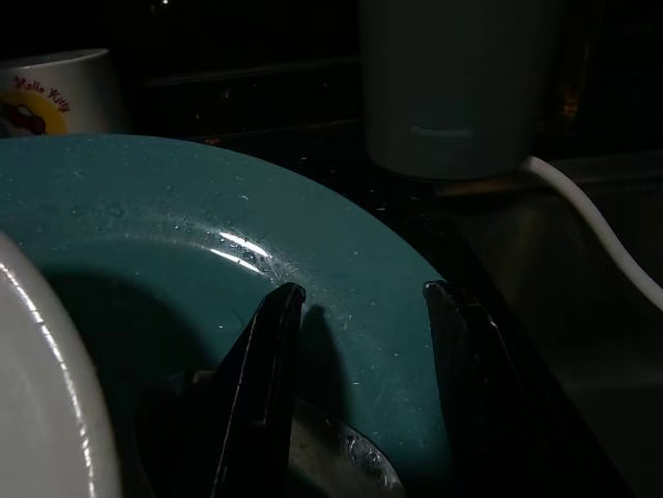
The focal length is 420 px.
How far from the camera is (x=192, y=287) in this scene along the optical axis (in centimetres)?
13.8

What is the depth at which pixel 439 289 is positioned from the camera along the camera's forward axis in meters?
0.11

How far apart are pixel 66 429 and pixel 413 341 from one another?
0.264 ft

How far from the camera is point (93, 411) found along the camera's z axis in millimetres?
66

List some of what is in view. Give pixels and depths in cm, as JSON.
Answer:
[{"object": "printed mug", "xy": [47, 93], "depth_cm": 26.5}]

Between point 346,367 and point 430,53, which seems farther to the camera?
point 430,53

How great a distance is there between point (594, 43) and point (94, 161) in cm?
31.7

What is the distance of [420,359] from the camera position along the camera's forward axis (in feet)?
0.37

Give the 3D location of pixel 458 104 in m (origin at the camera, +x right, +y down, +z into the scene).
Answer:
(0.069, -0.079, 0.238)

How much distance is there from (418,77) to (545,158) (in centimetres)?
14.1

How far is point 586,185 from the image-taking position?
303 millimetres

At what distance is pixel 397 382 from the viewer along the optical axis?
11.2cm

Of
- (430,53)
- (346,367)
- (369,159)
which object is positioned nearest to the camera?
(346,367)

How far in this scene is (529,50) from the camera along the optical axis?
228mm

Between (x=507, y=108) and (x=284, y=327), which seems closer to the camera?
(x=284, y=327)

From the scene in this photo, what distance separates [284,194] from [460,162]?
14.5 cm

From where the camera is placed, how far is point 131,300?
13.4 cm

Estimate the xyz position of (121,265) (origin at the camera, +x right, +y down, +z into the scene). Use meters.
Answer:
(-0.072, 0.007, 0.140)
